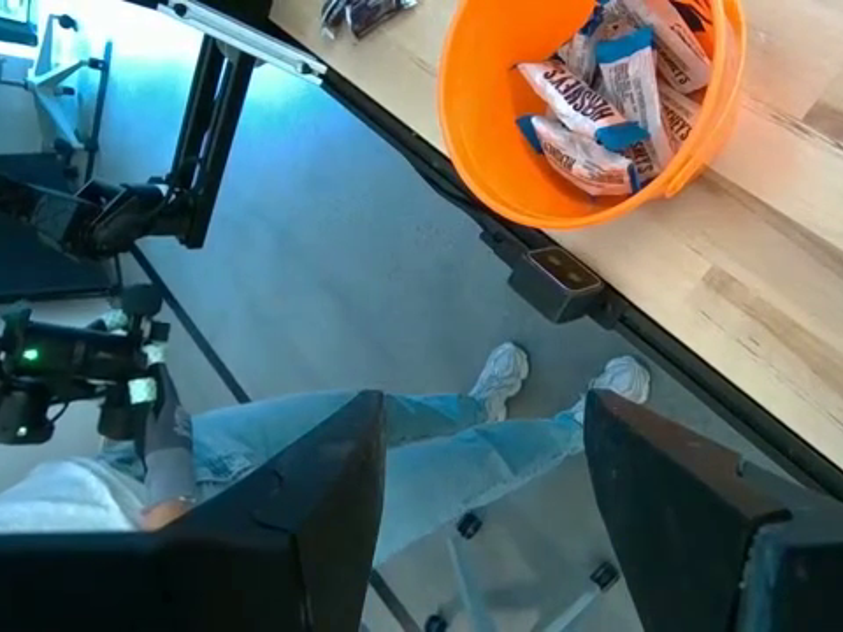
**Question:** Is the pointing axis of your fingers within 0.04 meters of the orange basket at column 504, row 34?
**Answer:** nope

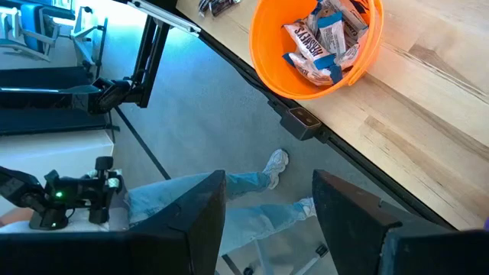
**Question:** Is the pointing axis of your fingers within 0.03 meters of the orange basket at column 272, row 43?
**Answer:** nope

